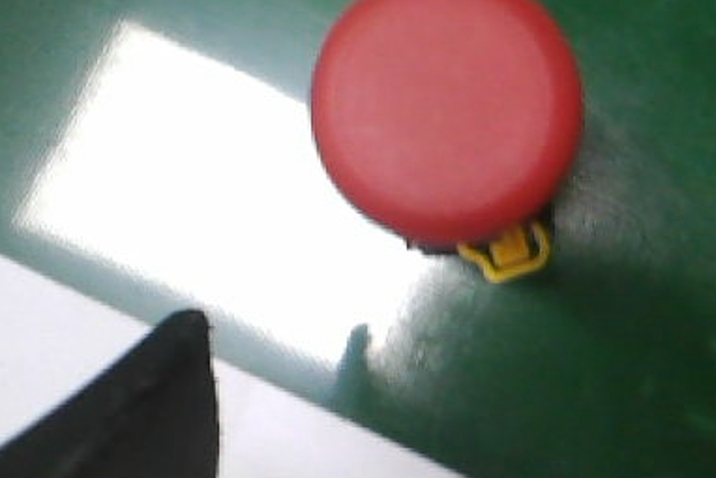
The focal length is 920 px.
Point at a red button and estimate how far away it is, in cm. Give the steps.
Location: (447, 89)
Opposite edges: (350, 7), (546, 204)
Span in pixels = sqrt((546 - 350)**2 + (204 - 7)**2) = 278 px
Physical span ~ 4.0 cm
Depth = focal length * physical span / span in pixels = 920 * 4.0 / 278 = 13.2 cm
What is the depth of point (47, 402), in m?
0.267
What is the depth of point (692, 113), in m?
0.199
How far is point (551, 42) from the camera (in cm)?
13.1
